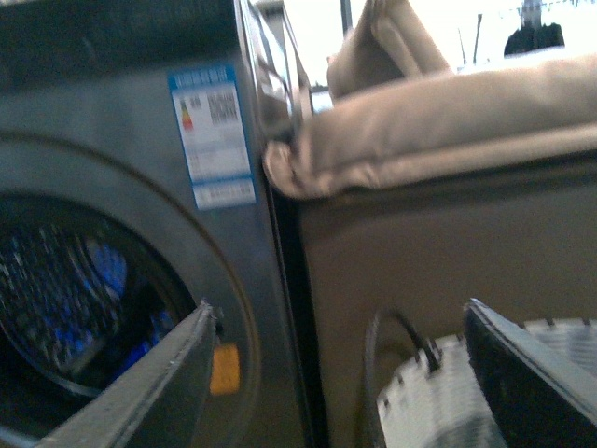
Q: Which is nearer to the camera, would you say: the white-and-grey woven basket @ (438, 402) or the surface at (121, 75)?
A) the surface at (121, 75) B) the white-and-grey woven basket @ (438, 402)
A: A)
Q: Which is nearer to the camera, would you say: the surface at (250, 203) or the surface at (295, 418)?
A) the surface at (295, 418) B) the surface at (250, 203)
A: B)
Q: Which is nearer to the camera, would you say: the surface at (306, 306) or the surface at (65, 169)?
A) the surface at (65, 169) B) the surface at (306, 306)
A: A)
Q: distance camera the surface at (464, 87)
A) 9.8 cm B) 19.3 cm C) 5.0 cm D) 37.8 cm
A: D)
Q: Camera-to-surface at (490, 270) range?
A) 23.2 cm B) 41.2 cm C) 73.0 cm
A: B)
